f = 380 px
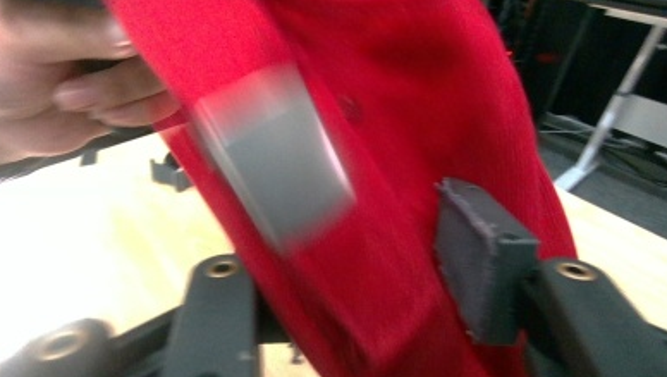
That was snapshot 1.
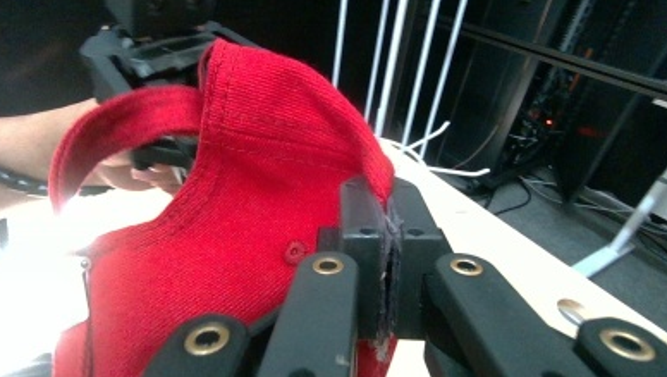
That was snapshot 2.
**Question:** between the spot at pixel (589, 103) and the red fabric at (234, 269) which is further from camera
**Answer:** The spot at pixel (589, 103)

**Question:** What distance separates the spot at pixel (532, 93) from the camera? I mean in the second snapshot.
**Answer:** About 1.823 metres

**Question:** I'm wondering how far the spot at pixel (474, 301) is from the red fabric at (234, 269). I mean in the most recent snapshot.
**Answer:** About 0.081 metres

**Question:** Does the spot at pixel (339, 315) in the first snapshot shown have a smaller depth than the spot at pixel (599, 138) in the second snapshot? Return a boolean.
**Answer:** True

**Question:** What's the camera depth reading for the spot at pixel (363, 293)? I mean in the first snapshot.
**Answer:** About 0.080 metres

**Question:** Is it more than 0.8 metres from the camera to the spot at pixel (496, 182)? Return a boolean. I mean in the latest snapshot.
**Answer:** True

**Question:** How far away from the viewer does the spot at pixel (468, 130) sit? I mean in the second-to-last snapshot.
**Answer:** About 0.093 metres

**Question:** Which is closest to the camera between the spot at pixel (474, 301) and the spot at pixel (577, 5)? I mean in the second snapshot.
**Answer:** The spot at pixel (474, 301)

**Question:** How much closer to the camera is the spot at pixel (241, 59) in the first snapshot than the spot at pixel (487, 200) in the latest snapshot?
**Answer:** 1.795 metres

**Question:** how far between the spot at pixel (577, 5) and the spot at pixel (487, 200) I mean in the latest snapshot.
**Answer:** About 1.006 metres

